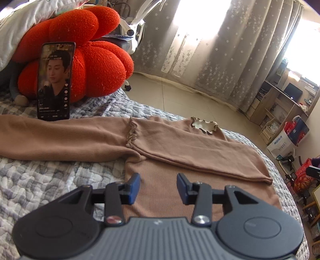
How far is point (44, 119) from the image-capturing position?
246mm

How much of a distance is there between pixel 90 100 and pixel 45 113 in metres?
0.15

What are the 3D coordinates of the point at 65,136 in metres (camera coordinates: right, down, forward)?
(-0.158, -0.008, 0.223)

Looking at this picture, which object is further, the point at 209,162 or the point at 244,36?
the point at 244,36

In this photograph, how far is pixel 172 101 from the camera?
1520 millimetres

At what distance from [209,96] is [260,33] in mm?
1330

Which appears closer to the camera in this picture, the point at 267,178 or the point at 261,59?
the point at 267,178

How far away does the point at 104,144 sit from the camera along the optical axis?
232 mm

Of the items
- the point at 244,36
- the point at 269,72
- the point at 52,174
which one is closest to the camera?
the point at 52,174

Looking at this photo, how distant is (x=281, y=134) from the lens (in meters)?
1.35

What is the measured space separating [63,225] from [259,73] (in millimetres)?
2513

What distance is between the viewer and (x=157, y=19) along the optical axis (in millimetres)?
1348

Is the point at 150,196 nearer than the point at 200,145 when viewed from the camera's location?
Yes

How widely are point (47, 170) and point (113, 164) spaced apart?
0.11 metres

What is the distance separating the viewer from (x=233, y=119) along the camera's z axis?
1.77m

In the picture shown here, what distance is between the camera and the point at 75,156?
7.81 inches

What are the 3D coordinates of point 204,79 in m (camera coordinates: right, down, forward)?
(0.651, -0.849, 1.860)

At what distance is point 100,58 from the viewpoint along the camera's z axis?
294 mm

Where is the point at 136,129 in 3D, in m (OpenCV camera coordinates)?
(-0.039, -0.021, 0.278)

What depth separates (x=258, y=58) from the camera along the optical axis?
1.55m

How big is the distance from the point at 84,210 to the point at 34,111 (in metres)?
0.31

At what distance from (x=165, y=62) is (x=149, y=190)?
1899mm

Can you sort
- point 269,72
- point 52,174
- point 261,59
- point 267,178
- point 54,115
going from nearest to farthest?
point 52,174
point 54,115
point 267,178
point 261,59
point 269,72
